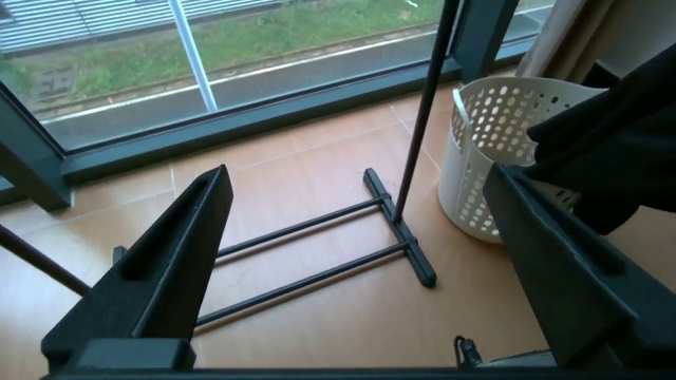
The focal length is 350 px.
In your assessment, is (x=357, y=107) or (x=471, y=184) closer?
(x=471, y=184)

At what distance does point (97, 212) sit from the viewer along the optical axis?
1019 mm

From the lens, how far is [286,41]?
1.078 m

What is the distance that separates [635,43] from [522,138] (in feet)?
2.090

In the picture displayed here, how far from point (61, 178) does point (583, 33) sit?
168.9 centimetres

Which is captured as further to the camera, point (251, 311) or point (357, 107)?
point (357, 107)

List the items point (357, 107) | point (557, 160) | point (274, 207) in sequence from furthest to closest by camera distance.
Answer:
1. point (357, 107)
2. point (274, 207)
3. point (557, 160)

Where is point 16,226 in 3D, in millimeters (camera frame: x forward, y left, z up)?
(991, 910, -111)

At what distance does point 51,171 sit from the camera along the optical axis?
95.9 centimetres

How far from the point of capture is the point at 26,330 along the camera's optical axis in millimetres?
834

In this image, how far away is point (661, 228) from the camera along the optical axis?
0.996 m

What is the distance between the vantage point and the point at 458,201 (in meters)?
0.889

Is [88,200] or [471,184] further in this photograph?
[88,200]

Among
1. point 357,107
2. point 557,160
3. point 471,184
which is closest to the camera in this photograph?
point 557,160

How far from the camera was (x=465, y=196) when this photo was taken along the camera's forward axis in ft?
2.810

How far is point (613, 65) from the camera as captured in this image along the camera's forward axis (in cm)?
128.8

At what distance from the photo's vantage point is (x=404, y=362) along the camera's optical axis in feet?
2.608

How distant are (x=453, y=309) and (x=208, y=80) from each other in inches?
37.96

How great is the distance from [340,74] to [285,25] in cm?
28.0

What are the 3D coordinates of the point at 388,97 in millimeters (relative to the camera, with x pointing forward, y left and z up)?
(1301, -207, 342)

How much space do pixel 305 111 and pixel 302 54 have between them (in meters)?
0.183

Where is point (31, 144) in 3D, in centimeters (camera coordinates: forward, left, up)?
(91.6, 80.2, 11.7)

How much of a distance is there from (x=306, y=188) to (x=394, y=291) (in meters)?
0.404
